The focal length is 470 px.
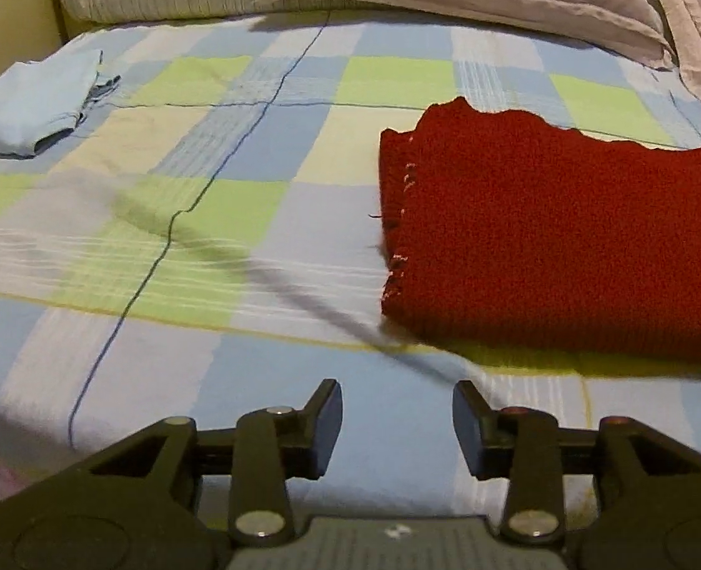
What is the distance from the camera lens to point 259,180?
15.31 inches

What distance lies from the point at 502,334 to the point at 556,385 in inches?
1.72

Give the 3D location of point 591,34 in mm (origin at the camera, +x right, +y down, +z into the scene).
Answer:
(410, -439, 649)

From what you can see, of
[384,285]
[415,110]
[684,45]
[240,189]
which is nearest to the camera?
[384,285]

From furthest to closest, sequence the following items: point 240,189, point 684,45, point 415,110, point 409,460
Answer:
1. point 684,45
2. point 415,110
3. point 240,189
4. point 409,460

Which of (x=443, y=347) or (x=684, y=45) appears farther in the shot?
(x=684, y=45)

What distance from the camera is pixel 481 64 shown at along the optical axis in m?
0.589

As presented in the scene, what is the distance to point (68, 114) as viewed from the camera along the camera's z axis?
0.485m

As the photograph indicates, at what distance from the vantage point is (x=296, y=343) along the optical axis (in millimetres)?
270

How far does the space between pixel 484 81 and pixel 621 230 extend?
0.352 metres

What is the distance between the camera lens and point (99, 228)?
34.7cm

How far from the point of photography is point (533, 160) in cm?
34.7

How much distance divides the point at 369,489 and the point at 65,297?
0.815ft

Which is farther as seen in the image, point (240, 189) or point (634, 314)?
point (240, 189)

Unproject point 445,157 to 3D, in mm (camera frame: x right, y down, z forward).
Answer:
(72, -99, 349)

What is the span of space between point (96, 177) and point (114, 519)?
43.3 cm

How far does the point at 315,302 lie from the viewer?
290mm

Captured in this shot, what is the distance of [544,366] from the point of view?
0.249m

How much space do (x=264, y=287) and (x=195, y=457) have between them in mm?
215

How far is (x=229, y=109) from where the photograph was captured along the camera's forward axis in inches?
19.62

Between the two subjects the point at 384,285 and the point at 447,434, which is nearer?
the point at 447,434

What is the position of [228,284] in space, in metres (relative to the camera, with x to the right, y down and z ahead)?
(-0.080, 0.000, 0.302)

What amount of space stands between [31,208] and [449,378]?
0.407 meters
